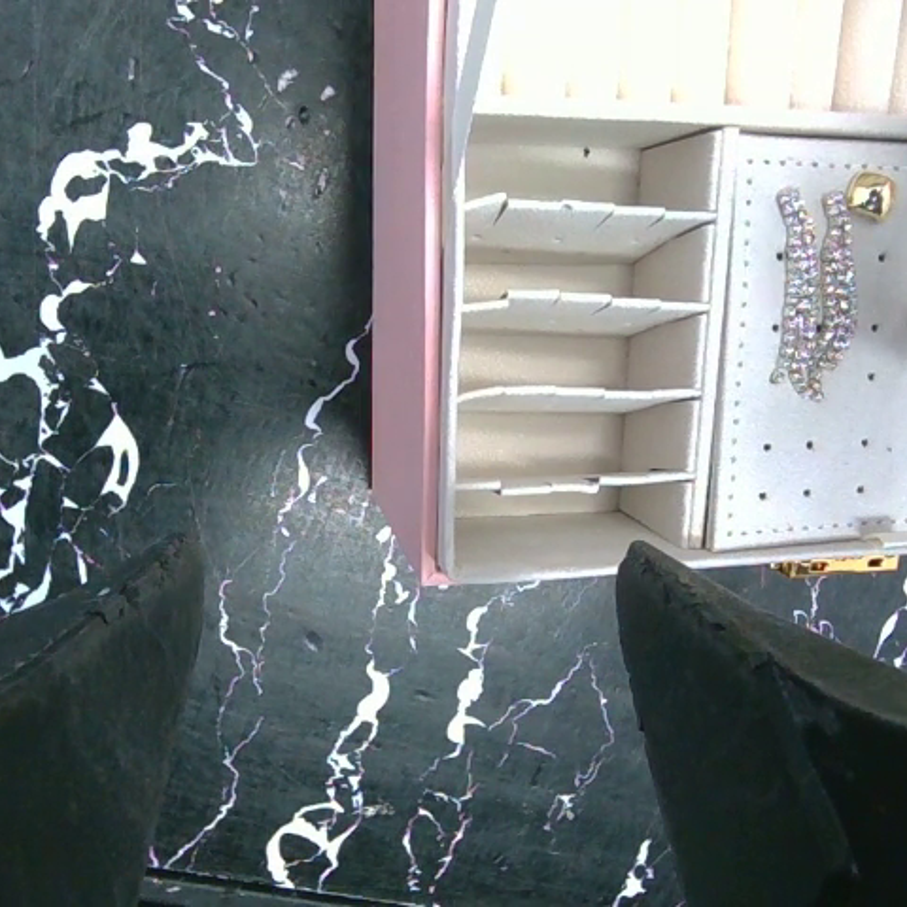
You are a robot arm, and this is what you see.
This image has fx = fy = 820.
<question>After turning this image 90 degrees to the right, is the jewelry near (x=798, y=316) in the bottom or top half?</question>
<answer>Bottom</answer>
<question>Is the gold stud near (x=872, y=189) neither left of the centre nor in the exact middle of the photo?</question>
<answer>Yes</answer>
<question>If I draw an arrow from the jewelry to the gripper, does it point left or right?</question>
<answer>Left</answer>
